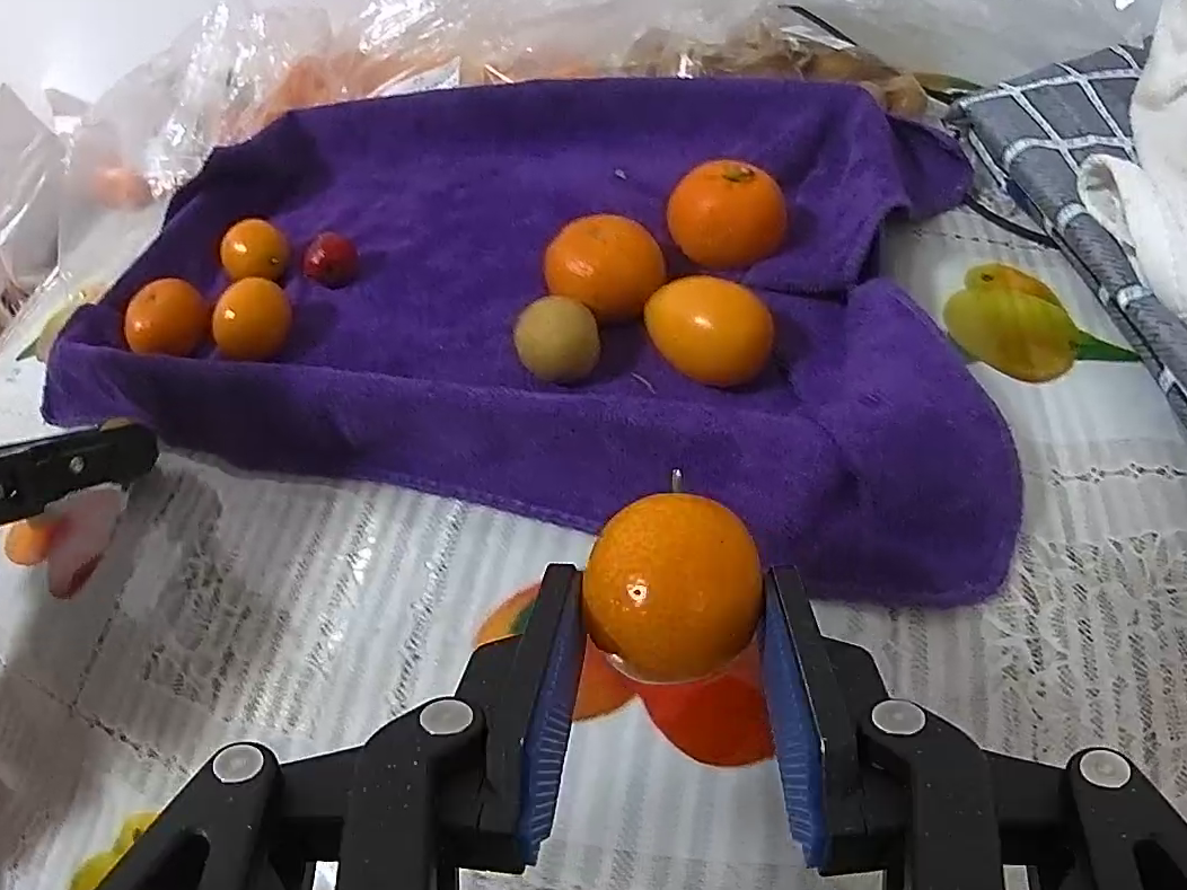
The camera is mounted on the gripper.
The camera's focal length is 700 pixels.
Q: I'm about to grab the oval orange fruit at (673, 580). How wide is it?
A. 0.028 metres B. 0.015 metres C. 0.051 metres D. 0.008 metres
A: A
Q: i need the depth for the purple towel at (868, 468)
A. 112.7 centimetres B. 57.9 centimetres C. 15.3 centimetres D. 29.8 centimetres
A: C
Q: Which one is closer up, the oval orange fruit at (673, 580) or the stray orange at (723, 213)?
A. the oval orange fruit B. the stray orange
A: A
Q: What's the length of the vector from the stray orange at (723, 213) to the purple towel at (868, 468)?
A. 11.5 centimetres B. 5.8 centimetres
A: A
